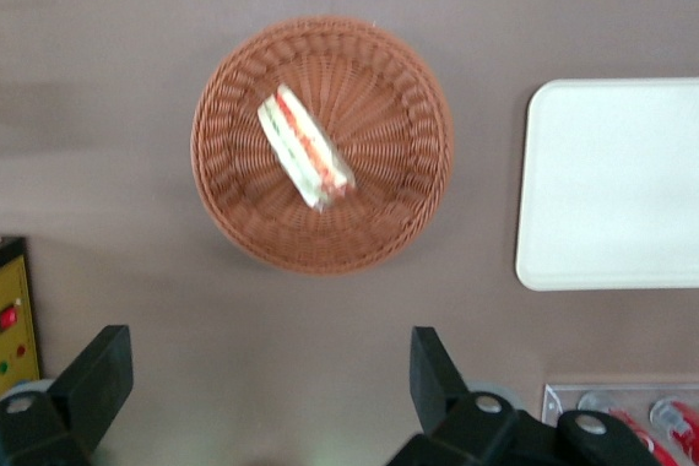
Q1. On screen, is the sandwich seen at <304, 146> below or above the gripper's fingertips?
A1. above

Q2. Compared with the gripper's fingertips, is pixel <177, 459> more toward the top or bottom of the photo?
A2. bottom

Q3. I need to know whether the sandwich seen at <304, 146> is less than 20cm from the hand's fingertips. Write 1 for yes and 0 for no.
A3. 0

